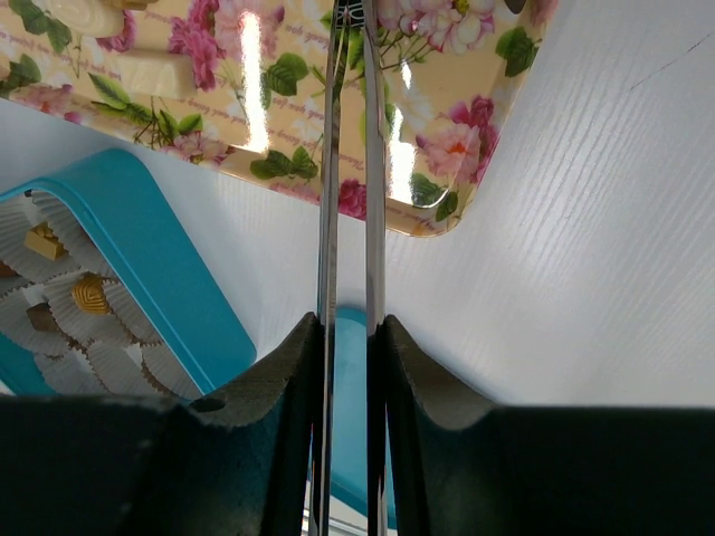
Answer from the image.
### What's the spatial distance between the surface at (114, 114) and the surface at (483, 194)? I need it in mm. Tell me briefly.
A string stretched from the surface at (114, 114) to the surface at (483, 194) would measure 210 millimetres.

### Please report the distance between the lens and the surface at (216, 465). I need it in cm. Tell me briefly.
The estimated depth of the surface at (216, 465) from the camera is 4.5 centimetres.

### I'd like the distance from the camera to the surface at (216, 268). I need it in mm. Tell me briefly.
Seen from the camera, the surface at (216, 268) lies at a depth of 297 millimetres.

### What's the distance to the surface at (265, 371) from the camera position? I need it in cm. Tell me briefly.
The range from the camera to the surface at (265, 371) is 9.2 centimetres.

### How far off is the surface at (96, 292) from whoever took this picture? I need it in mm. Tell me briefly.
The estimated depth of the surface at (96, 292) from the camera is 312 millimetres.

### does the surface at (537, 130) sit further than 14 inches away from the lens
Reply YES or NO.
NO

